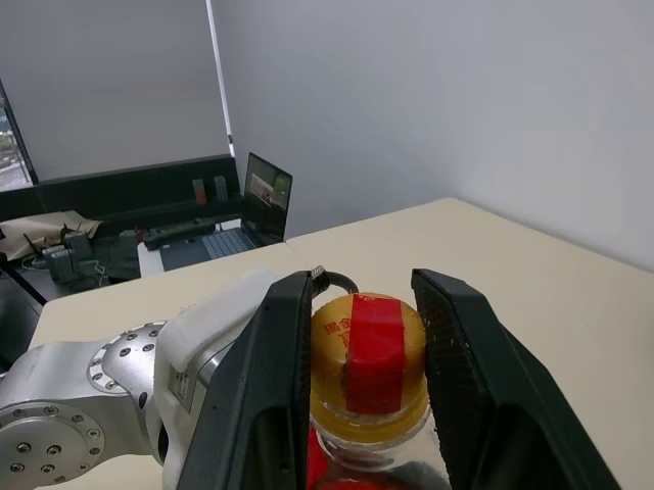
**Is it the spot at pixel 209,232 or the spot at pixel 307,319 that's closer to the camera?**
The spot at pixel 307,319 is nearer the lens.

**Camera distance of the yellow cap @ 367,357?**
About 7.9cm.

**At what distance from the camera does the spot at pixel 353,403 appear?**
8.2cm, roughly.

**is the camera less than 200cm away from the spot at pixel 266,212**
yes

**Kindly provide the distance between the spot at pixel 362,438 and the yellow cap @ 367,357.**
The distance is about 2.1cm.

